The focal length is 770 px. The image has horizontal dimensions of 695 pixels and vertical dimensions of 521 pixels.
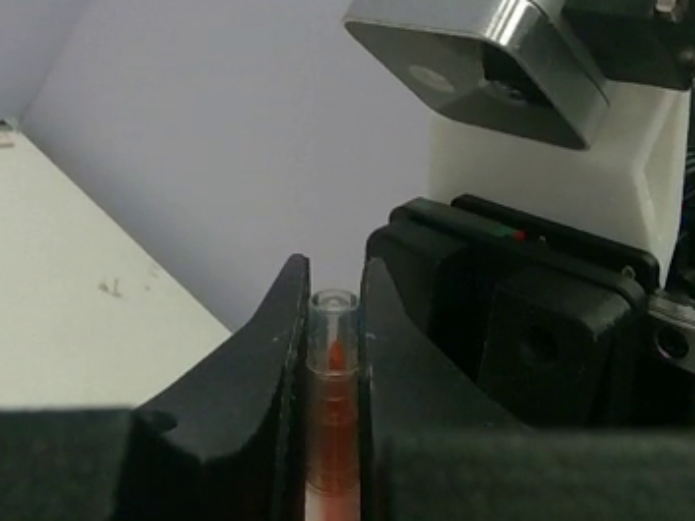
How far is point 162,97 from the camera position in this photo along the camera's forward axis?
0.899m

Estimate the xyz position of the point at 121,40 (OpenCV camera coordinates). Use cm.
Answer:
(-27.1, -26.5, 90.9)

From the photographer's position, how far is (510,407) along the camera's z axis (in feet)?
0.476

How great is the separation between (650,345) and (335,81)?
2.319 feet

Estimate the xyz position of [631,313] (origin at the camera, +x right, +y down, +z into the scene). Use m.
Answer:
(0.050, 0.009, 0.134)

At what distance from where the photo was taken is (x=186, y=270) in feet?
3.009

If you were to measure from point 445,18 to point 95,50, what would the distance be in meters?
0.889

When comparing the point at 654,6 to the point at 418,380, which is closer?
the point at 418,380

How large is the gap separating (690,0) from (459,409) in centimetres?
7.9

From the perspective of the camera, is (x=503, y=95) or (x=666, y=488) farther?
(x=503, y=95)

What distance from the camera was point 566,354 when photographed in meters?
0.135

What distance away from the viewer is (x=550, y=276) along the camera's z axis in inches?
5.71

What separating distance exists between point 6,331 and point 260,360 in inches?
23.54

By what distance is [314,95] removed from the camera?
0.825 metres

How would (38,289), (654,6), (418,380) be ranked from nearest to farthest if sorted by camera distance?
(418,380), (654,6), (38,289)

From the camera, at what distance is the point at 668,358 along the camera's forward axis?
0.141m

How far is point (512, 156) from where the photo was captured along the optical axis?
0.158 m
